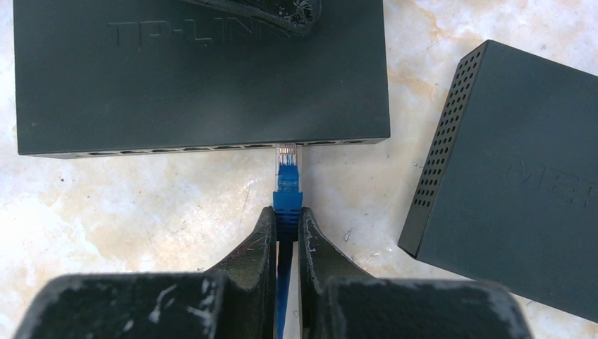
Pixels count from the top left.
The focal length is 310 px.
So which is further, the surface at (510, 107) or the surface at (37, 252)? Answer in JSON.
=> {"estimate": "surface at (37, 252)"}
How far is the surface at (510, 107) from the surface at (296, 47) (meters)? Answer in JSON.
=> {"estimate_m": 0.094}
dist the surface at (526, 258) to the surface at (543, 268) (meters)? Answer in JSON.
=> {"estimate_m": 0.008}
Determine whether the surface at (526, 258) or the surface at (75, 174) is closer to the camera. Answer in JSON.
=> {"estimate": "surface at (526, 258)"}
Need depth of the surface at (286, 45) from the camera. Give it in meters. Answer in JSON.
=> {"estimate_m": 0.129}
What's the length of the vector from the surface at (75, 174) to the surface at (286, 45) (meters)? Answer in JSON.
=> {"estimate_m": 0.124}
How far off is the surface at (543, 268) from whoever took this picture (meters)? Answer in JSON.
=> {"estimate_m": 0.127}
